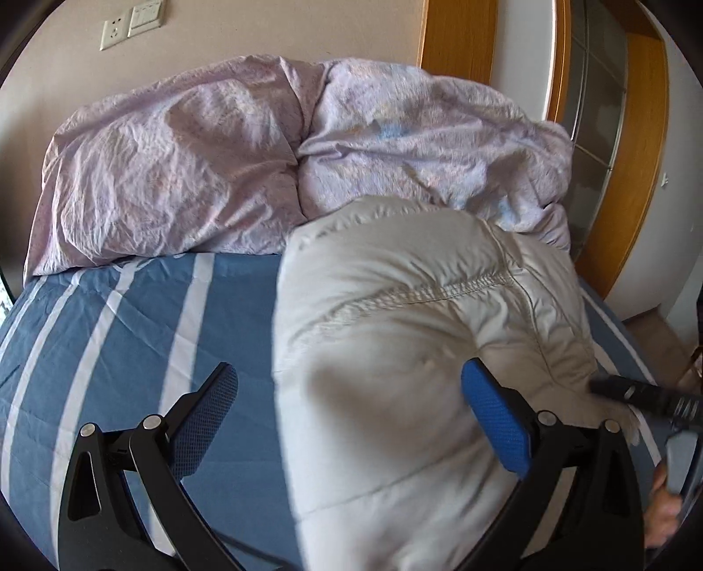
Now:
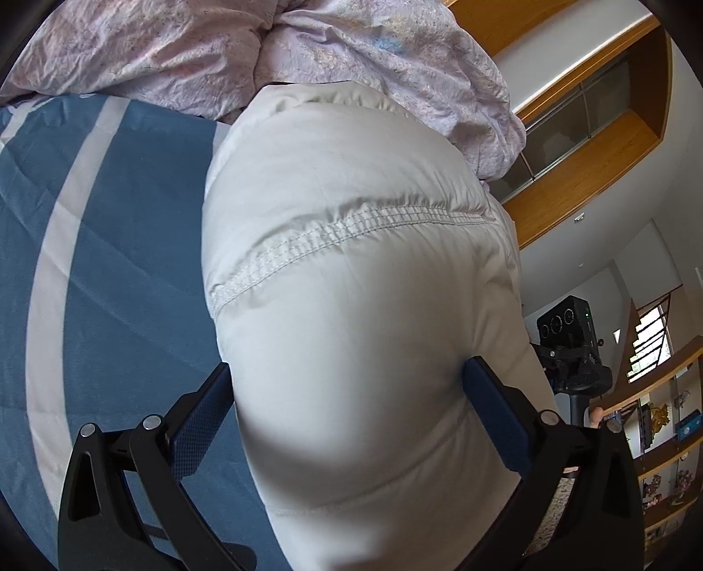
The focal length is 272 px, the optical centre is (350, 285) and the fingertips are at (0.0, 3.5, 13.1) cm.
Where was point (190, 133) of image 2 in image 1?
[268, 269]
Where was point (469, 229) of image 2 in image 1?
[462, 298]
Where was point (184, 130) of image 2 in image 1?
[263, 268]
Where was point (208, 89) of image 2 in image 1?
[270, 232]
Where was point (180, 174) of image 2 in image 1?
[266, 304]
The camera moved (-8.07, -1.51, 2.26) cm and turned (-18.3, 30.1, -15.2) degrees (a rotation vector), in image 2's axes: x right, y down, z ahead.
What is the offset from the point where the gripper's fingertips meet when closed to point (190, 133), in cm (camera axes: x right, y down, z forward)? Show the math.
In image 1: (268, 269)
Lens distortion: too large to triangulate
Estimated depth ~ 19.2 cm
Right of the camera ~ -15.0 cm
Down from the camera ~ -14.3 cm
Offset = (right, down, depth) - fingertips = (-15.0, -14.3, 19.2) - (0.0, 3.5, 13.1) = (-15.0, -17.8, 6.1) cm
Is that point where the fingertips would close? no
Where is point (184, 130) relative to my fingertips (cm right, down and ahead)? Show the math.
In image 1: (263, 268)
Lens distortion: too large to triangulate
Estimated depth ~ 18.8 cm
Right of the camera ~ -15.5 cm
Down from the camera ~ -14.5 cm
Offset = (right, down, depth) - fingertips = (-15.5, -14.5, 18.8) - (0.0, 3.5, 13.1) = (-15.5, -18.0, 5.7) cm
Is that point where the fingertips would close? no
